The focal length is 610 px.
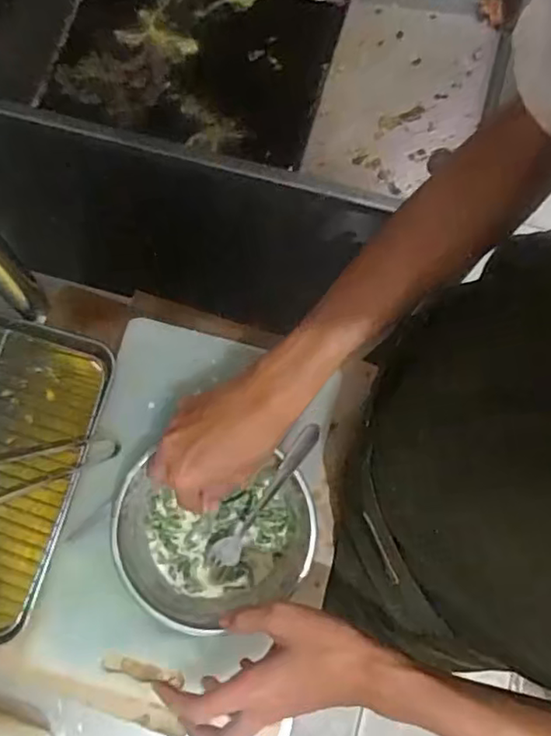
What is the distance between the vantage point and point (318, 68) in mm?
864

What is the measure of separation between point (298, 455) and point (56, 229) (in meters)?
0.48

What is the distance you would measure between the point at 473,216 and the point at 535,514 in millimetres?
212

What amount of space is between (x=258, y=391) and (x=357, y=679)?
0.21 m

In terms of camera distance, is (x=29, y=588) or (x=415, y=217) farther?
(x=29, y=588)

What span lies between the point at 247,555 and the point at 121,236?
46.2 cm

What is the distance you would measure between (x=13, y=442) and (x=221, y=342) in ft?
0.77

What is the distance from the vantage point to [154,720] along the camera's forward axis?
1.777 feet

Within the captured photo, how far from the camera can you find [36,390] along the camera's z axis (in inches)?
24.11

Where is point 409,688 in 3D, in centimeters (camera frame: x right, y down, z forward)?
(8.5, 20.5, 38.7)

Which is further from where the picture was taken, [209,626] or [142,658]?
[142,658]

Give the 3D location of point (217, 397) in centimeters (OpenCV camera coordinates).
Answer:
(-4.5, 2.3, 46.2)

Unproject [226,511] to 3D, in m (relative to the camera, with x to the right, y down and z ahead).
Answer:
(-0.047, 0.137, 0.572)

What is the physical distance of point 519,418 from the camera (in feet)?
1.04

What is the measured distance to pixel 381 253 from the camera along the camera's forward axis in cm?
44.8

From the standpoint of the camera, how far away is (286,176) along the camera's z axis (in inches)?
26.66

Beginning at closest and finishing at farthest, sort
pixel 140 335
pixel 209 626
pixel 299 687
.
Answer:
pixel 299 687 → pixel 209 626 → pixel 140 335

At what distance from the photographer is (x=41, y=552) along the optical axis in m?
0.57

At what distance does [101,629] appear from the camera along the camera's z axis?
1.818 feet

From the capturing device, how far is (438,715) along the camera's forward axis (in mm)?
383

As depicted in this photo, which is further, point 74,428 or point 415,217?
point 74,428

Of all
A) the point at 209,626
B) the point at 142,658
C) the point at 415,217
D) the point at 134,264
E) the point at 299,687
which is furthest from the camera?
the point at 134,264

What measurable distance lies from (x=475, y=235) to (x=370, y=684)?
1.011 ft
